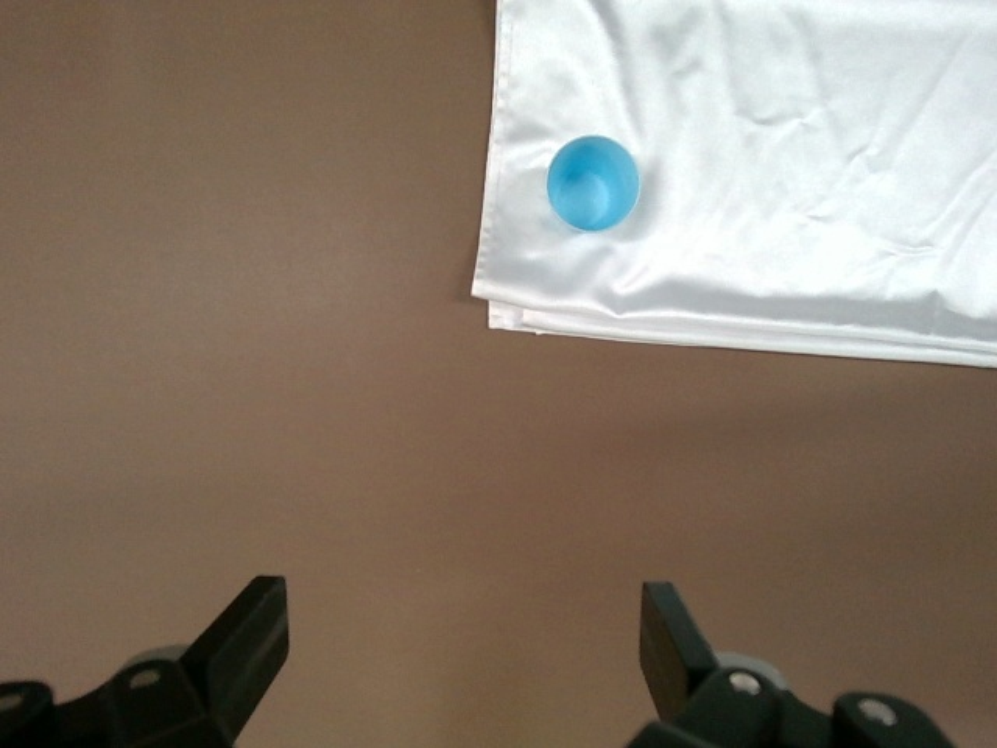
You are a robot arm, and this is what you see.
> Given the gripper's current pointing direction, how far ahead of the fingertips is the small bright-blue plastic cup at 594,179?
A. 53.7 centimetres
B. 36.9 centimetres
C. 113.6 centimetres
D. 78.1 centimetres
B
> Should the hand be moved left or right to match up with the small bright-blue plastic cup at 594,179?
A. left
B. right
B
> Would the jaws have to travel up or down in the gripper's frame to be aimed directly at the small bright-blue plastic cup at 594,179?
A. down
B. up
B
